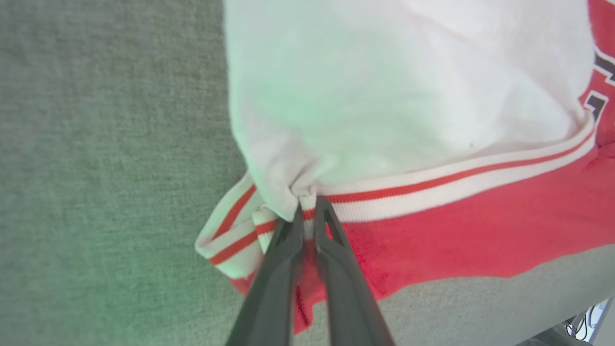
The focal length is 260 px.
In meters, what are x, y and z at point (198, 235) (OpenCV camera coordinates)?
(-0.040, 0.023, 0.098)

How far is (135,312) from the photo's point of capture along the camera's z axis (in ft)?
0.327

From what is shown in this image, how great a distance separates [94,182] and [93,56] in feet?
0.119

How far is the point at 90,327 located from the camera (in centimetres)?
9.5

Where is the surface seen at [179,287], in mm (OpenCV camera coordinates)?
(-50, 44, 102)

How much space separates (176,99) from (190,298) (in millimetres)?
78

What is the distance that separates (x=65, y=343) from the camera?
9.4cm

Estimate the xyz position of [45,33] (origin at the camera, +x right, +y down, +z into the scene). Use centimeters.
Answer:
(-6.7, -3.6, 6.3)

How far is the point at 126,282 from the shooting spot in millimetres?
94

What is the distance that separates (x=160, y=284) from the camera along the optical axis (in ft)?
0.326

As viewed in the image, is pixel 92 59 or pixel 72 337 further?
pixel 72 337

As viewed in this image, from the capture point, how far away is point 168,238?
0.094 meters

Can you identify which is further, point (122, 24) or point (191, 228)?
point (191, 228)

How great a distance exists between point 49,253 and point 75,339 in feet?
0.128

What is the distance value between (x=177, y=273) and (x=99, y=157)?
0.050 m

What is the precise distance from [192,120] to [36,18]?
0.045 metres

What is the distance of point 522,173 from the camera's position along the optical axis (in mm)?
137

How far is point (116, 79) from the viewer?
0.234 ft

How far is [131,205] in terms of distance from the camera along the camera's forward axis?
0.085 meters

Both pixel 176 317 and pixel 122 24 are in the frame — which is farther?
pixel 176 317
